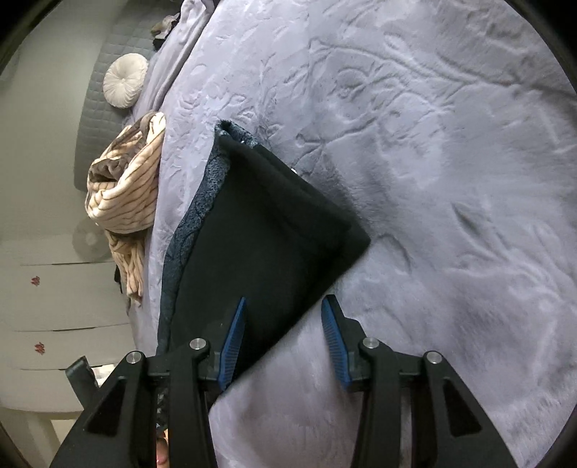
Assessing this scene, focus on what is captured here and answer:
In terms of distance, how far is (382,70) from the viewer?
0.072 m

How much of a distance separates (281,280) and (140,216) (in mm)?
368

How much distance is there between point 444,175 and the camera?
2.47 inches

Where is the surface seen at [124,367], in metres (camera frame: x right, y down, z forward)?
(-0.060, 0.046, 0.058)

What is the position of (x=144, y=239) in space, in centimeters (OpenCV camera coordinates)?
(-36.9, -1.7, 50.8)

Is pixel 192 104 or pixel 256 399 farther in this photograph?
pixel 192 104

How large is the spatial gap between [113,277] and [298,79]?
2514 mm

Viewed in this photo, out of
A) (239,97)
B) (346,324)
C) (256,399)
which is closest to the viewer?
(346,324)

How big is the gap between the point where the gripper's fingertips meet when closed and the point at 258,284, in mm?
21

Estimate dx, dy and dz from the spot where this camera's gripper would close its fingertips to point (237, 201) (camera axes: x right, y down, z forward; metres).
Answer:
(-0.031, -0.066, 0.012)

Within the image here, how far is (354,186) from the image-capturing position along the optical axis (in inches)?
3.84

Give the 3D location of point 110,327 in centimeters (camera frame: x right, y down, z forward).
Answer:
(-162.5, 76.7, 150.7)

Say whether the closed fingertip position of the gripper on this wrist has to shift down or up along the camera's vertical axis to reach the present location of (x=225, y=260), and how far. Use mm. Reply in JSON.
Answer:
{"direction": "up", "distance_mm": 26}

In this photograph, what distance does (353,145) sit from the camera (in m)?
0.095

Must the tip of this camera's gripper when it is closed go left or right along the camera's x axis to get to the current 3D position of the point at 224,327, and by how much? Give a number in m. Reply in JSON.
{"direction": "left", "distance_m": 0.028}

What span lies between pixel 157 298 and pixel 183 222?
24.4 cm

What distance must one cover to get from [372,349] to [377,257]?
3.9cm

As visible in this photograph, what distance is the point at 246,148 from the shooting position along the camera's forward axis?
0.409 ft

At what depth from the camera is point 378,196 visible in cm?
8.8

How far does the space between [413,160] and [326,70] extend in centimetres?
7.5

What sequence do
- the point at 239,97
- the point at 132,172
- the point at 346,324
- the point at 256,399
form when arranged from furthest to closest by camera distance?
the point at 132,172, the point at 239,97, the point at 256,399, the point at 346,324

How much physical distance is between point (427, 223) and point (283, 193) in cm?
6.9

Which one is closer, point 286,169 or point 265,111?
point 286,169

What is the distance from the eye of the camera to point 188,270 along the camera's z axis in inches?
7.45

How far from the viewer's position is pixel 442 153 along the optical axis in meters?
0.062

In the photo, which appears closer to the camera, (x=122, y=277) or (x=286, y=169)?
(x=286, y=169)

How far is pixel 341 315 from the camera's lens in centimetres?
9.3
